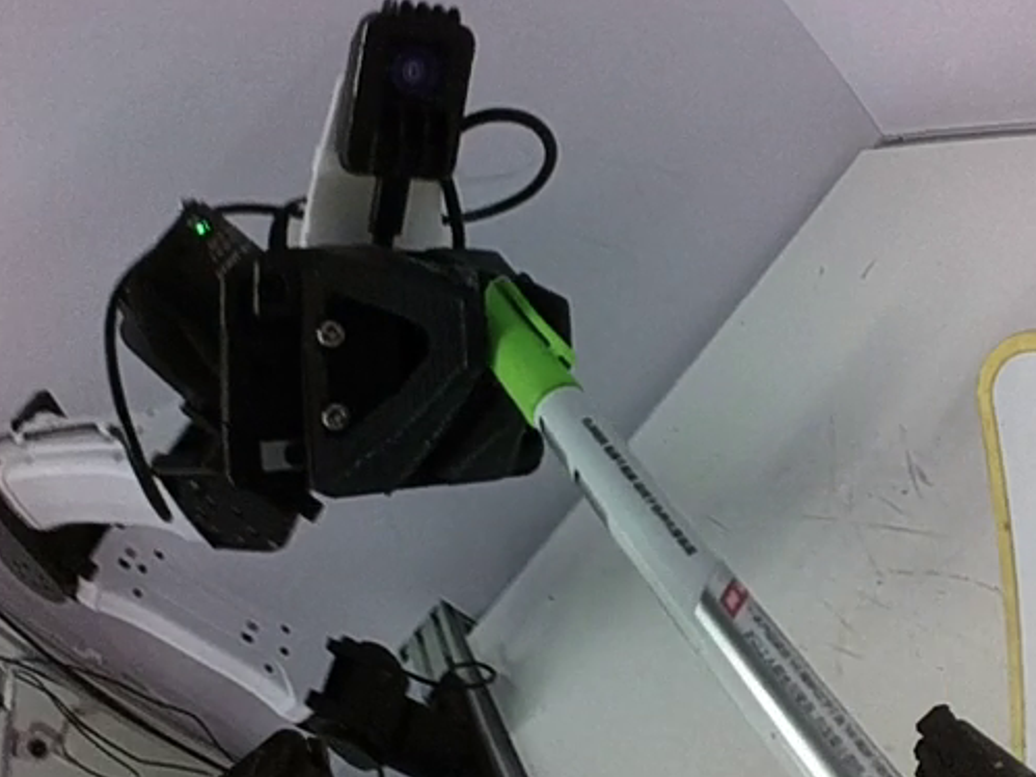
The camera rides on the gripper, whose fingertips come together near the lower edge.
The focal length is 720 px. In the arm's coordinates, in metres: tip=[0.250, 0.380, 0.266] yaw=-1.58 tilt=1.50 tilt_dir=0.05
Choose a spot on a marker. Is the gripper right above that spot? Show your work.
Marker: pixel (696, 582)
Spot straight below the gripper: below the image
Gap right in the image ≈ 0.022 m
Gap up in the image ≈ 0.016 m
Image right, in the arm's axes = (cos(yaw), sin(yaw)) = (cos(-1.58), sin(-1.58)) = (-0.009, -1.000)
Image up, in the arm's axes = (-sin(yaw), cos(yaw)) = (1.000, -0.009)
Move = gap right × image right + gap up × image up = 0.022 × (-0.009, -1.000) + 0.016 × (1.000, -0.009) = (0.016, -0.022) m
New position = tip + move = (0.250, 0.380) + (0.016, -0.022) = (0.266, 0.358) m
Length of the move = √(0.016² + (-0.022)²) = 0.027 m
Lined up (within 0.02 m)? 0.027 ≥ 0.02, so no
